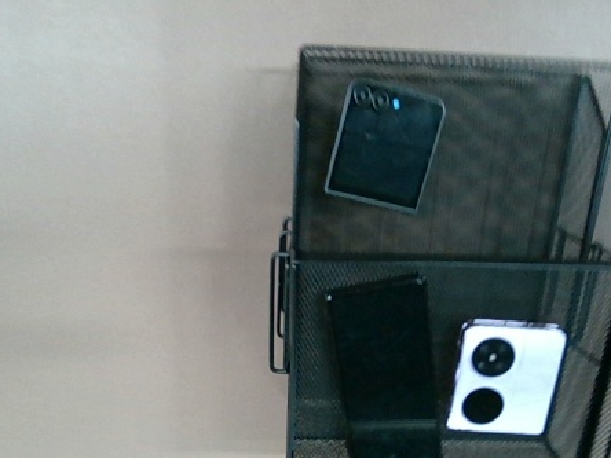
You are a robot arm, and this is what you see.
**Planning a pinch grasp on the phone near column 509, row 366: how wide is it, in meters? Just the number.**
0.075

